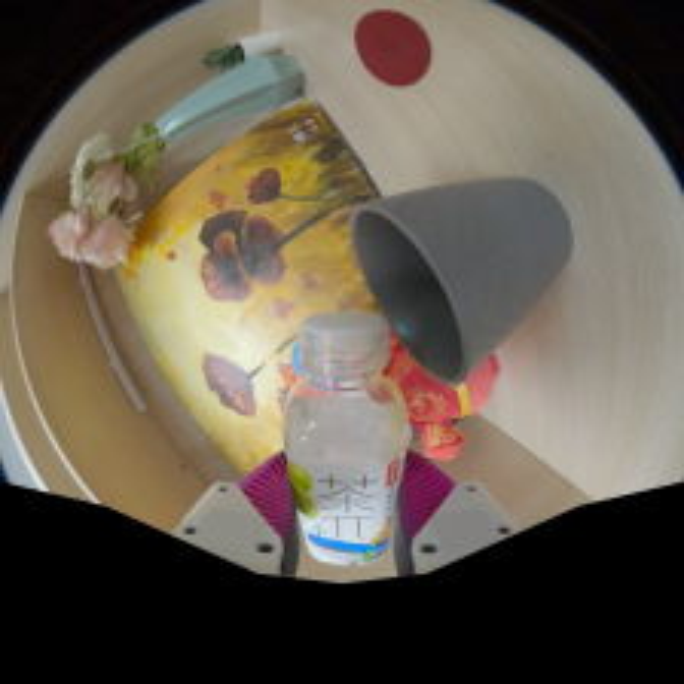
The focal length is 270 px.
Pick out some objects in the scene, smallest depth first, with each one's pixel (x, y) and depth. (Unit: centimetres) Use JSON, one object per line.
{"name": "red fabric ornament", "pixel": [435, 407], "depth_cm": 24.3}
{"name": "flower painting", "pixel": [221, 279], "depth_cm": 30.8}

